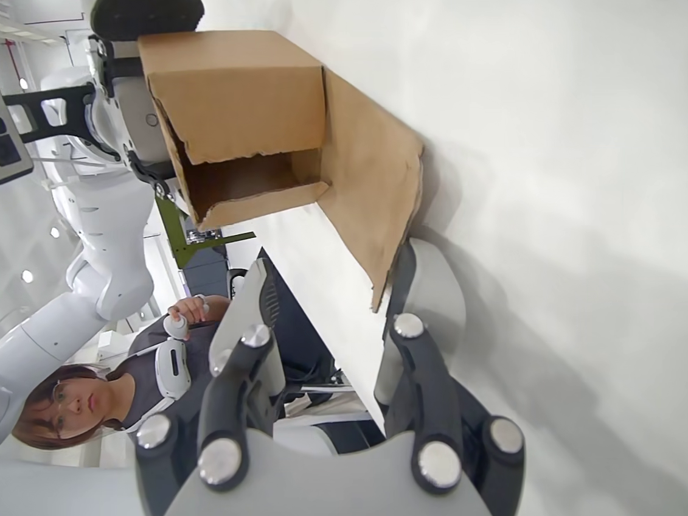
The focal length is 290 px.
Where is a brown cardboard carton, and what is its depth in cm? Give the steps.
Pixel: (263, 132)
Edge pixels: (236, 221), (312, 57)
Size in the image = √((312 − 236)² + (221 − 57)²) = 181 px
Real size ≈ 9.2 cm
Distance = focal length × real size / size in the image = 290 × 9.2 / 181 = 14.7 cm
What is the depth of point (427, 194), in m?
0.100
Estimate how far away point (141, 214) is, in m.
0.395
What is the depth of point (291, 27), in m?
0.158
